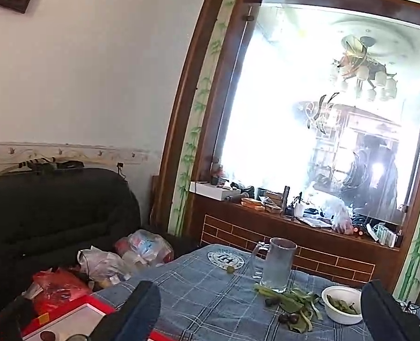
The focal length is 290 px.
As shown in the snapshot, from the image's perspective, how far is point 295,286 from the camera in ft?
2.448

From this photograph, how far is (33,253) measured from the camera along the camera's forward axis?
0.973 meters

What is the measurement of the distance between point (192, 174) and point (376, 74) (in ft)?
4.196

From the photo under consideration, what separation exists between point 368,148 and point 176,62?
1403mm

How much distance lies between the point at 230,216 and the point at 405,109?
1171 millimetres

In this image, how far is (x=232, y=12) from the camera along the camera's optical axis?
1655 millimetres

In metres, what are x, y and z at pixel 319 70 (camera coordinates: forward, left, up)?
(1.532, -0.616, 0.606)

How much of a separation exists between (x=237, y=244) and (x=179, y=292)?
87.9 cm

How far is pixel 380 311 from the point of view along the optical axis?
8.2 cm

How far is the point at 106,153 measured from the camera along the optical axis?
1665 millimetres

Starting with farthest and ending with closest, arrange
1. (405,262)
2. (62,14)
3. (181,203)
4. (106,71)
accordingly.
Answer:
1. (181,203)
2. (106,71)
3. (405,262)
4. (62,14)

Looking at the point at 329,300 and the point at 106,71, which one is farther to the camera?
the point at 106,71

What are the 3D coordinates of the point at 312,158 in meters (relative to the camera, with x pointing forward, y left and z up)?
(1.539, -0.567, 0.075)

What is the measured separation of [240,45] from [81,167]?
1.198m

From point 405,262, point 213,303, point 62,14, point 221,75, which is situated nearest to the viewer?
point 213,303

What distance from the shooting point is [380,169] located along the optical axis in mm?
1364

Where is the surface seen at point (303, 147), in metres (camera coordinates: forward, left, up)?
(1.566, -0.528, 0.136)

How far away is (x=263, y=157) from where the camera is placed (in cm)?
169.5

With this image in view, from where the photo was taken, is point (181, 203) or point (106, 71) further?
point (181, 203)

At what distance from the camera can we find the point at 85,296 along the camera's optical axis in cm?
49.4

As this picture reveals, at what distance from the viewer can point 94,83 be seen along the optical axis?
4.766 feet

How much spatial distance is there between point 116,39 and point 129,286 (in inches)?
54.20

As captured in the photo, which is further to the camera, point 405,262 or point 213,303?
point 405,262
